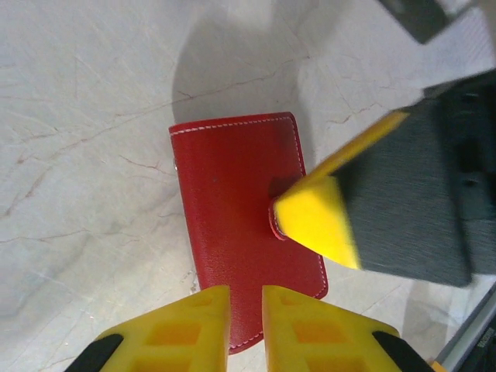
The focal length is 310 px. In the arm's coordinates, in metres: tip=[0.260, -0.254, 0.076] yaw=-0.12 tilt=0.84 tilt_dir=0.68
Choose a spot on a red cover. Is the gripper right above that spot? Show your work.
Red cover: pixel (236, 163)
Spot straight below the gripper: (167, 276)
Error right in the picture ≈ 0.024 m
Error up in the picture ≈ 0.052 m
Picture right, in the arm's axes = (cos(yaw), sin(yaw)) = (cos(-0.12), sin(-0.12)) = (0.993, -0.120)
Picture up, in the arm's axes = (-sin(yaw), cos(yaw)) = (0.120, 0.993)
Move = error right × picture right + error up × picture up = 0.024 × (0.993, -0.120) + 0.052 × (0.120, 0.993) = (0.030, 0.049) m
New position = tip + move = (0.260, -0.254) + (0.030, 0.049) = (0.290, -0.205) m
Length of the move = √(0.030² + 0.049²) = 0.057 m
Lined up (within 0.02 m)? 0.057 ≥ 0.02, so no
